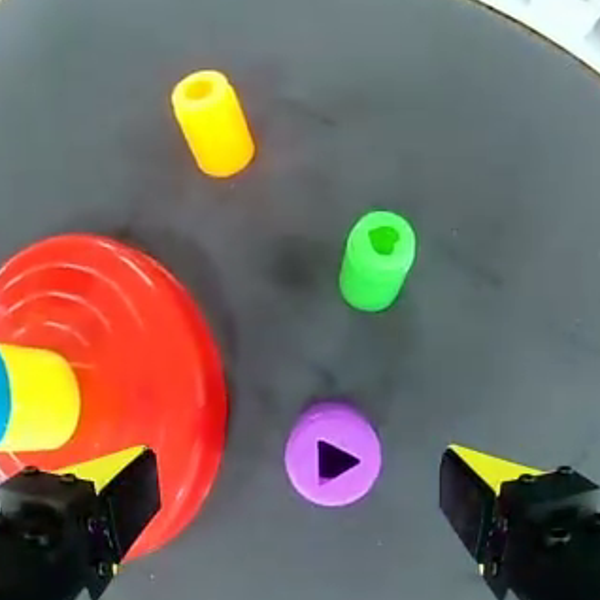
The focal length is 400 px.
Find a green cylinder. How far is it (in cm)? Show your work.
Position in the image: (382, 242)
Endpoints: (345, 254), (410, 268)
Span in the image = √((410 - 345)² + (268 - 254)²) = 66 px
True span ≈ 2.3 cm
Distance = focal length · true span / span in the image = 400 · 2.3 / 66 = 13.9 cm
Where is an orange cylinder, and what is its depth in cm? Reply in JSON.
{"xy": [206, 100], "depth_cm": 15.0}
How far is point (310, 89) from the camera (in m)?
0.207
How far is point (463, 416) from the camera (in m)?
0.167
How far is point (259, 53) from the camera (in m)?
0.215
